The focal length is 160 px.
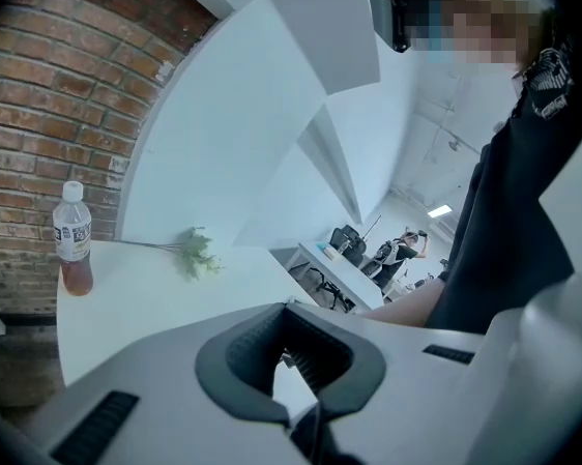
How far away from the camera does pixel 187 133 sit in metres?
0.26

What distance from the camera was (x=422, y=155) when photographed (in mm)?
2202

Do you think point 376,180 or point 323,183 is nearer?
point 323,183

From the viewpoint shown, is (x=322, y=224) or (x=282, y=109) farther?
(x=322, y=224)

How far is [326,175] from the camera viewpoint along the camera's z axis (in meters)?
1.19

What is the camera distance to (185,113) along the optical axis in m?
0.23

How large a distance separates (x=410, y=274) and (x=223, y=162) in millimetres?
4509

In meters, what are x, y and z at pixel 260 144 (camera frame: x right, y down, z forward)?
(-0.087, -0.256, 0.413)

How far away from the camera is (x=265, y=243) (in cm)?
120.8

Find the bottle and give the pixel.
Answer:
[74,238]

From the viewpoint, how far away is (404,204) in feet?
12.09

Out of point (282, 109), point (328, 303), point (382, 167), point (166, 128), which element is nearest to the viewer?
point (166, 128)

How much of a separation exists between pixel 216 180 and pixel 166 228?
0.657ft

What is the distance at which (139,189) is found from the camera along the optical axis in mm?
258

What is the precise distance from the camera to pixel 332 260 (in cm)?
140.5

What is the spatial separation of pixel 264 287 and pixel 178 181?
1.419ft

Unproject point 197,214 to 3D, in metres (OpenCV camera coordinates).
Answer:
(-0.279, -0.052, 0.422)

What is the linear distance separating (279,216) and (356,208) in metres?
1.75
